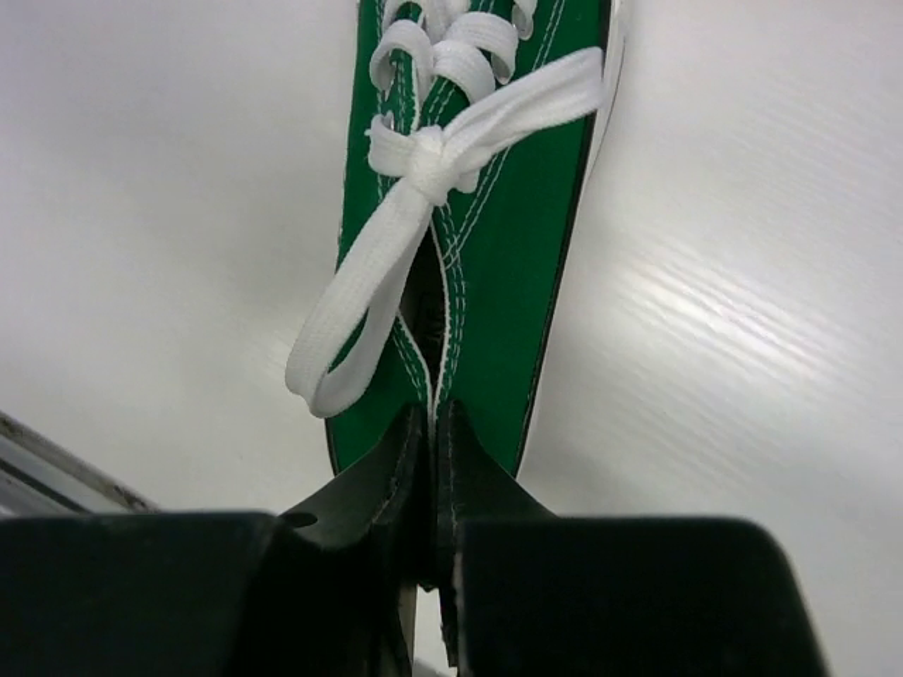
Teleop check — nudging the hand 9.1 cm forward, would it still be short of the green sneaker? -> No.
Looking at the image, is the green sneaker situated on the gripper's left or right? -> Right.
